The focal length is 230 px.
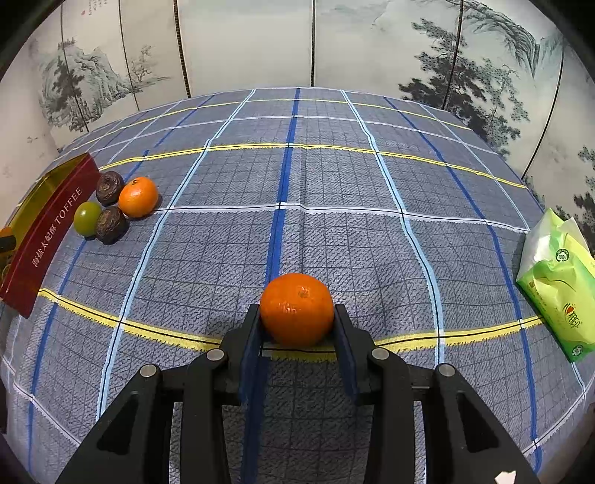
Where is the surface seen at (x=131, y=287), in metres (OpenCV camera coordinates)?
(-0.122, 0.026, 0.136)

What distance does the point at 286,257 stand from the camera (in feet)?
0.50

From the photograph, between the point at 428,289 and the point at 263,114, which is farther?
the point at 263,114

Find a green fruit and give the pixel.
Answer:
(87, 218)

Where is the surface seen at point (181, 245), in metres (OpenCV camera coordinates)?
(-0.087, -0.006, 0.159)

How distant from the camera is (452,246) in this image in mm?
156

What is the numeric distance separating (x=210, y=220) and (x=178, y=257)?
41 mm

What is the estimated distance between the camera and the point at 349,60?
1.865 feet

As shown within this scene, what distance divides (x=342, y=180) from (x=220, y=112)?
291mm

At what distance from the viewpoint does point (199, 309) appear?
0.13 m

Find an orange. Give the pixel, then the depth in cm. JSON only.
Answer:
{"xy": [138, 196], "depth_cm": 16.1}

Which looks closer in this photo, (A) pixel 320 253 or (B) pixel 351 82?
(A) pixel 320 253

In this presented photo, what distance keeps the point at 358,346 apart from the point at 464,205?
207mm

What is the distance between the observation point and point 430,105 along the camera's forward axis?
589 millimetres

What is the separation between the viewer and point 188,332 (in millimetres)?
120

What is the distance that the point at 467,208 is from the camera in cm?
18.7

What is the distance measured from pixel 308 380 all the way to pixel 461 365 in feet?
0.32

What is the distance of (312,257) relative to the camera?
15.2 cm

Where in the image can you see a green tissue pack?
(559, 287)

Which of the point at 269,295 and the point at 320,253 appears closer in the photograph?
the point at 269,295
